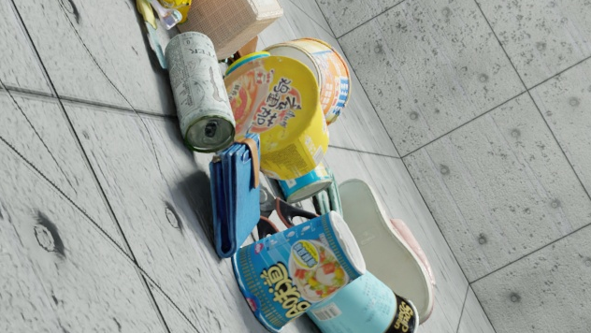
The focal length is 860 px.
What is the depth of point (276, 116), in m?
1.027
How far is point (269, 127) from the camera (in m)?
1.168
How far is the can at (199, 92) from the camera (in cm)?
94.7
